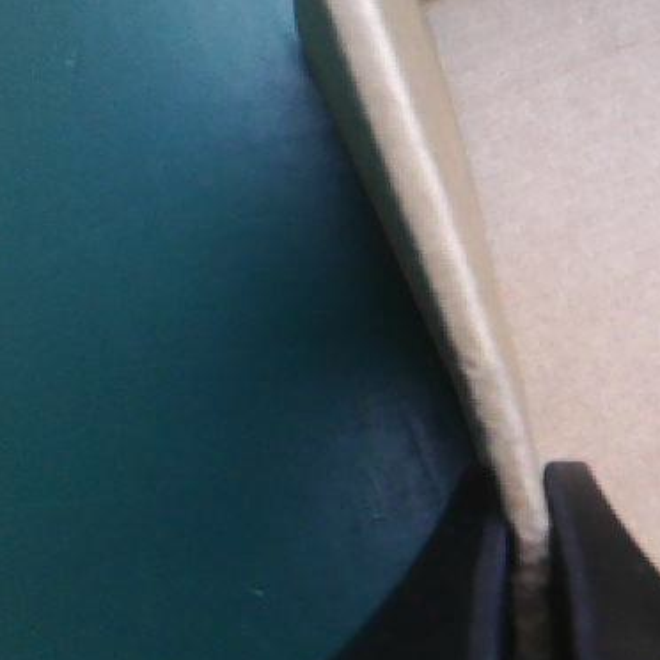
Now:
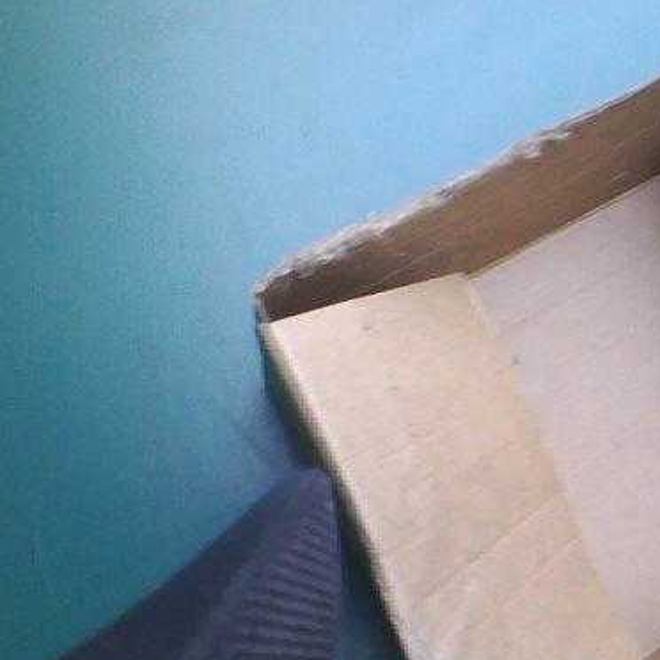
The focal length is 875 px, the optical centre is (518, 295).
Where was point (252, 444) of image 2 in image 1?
[293, 1]
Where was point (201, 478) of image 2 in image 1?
[188, 55]
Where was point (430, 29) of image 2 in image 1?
out of view
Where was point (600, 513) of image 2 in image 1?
out of view
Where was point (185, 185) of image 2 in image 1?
out of view
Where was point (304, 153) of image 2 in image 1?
out of view
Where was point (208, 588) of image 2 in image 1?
on the gripper
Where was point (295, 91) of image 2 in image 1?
out of view
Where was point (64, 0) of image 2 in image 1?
out of view
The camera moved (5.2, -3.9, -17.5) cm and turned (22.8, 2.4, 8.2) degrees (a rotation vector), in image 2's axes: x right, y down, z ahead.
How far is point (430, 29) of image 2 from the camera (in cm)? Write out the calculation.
In image 1: out of view, so can't triangulate
Depth: about 40.5 cm
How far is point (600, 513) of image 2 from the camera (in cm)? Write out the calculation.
In image 1: out of view, so can't triangulate
Depth: about 36.9 cm
